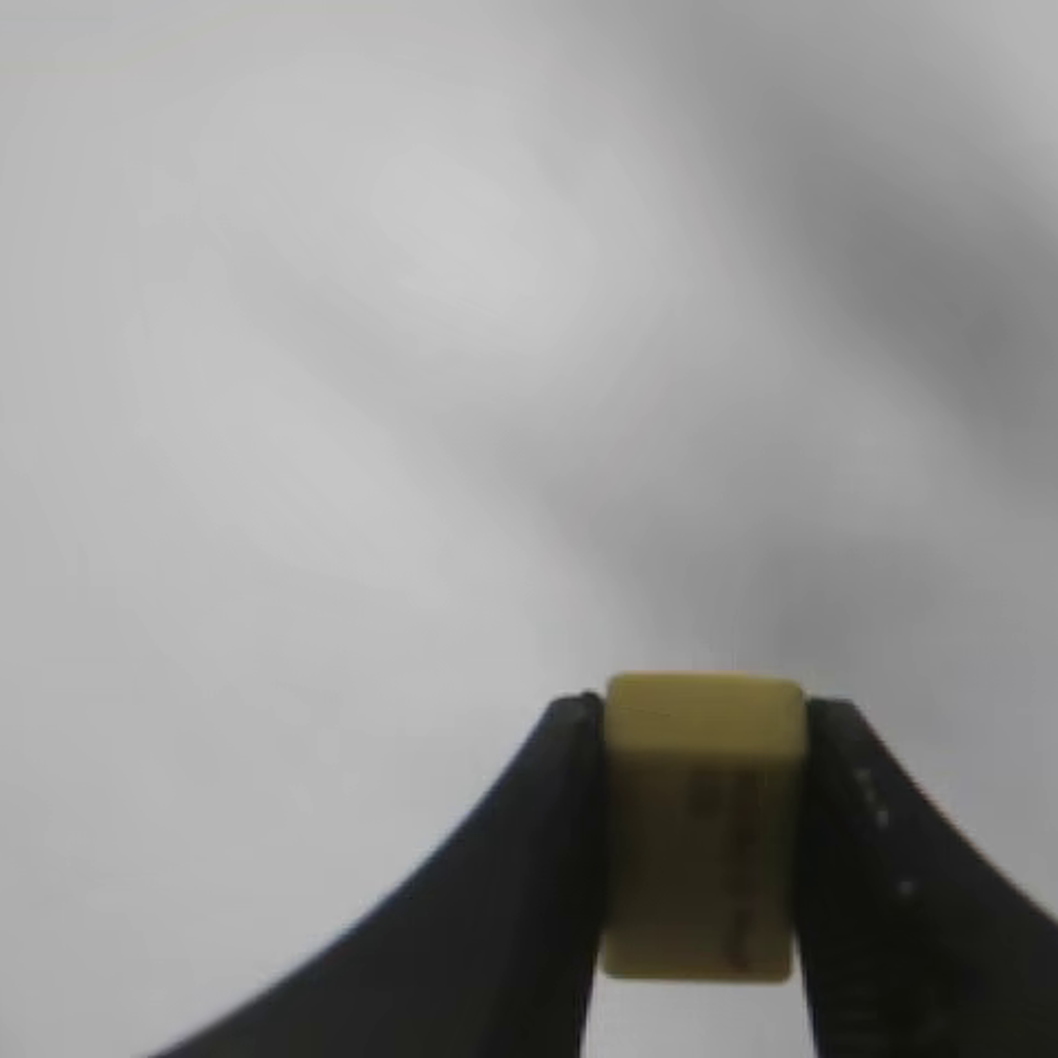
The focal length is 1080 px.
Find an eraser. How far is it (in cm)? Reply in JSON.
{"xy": [704, 748], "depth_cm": 10.7}
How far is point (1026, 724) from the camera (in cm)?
21.4
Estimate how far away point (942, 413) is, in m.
0.199
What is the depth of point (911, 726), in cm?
21.5
